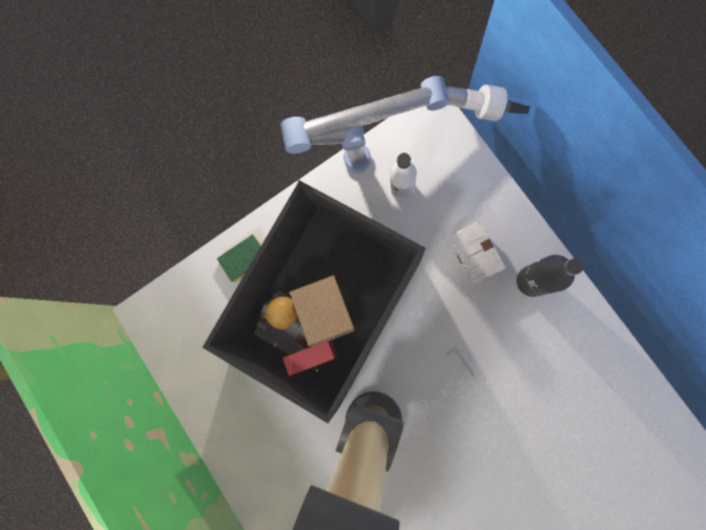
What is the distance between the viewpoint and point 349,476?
2.336ft

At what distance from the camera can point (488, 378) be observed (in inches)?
48.35

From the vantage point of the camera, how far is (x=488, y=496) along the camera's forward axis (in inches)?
47.14

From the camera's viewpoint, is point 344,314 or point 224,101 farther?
point 224,101

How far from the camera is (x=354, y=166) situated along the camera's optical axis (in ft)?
4.20

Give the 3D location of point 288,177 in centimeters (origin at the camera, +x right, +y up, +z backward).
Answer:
(-26.2, 35.6, -212.1)

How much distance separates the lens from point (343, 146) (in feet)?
3.68

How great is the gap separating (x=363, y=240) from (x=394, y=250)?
86 mm

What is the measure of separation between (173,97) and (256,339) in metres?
1.38

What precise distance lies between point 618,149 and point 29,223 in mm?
2207

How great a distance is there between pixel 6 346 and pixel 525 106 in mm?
1136

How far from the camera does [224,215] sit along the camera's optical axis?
2.12 metres

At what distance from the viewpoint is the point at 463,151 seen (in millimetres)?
1297

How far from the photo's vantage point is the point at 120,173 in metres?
2.18

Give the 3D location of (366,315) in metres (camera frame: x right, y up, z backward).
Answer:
(0.033, -0.121, -1.266)

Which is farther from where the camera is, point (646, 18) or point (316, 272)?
point (646, 18)

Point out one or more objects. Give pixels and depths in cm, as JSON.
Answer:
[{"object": "bottle", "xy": [403, 178], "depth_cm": 113.3}, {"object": "sponge", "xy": [239, 257], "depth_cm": 128.1}, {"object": "box", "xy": [475, 253], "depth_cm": 120.4}]

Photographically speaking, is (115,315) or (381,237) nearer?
(381,237)
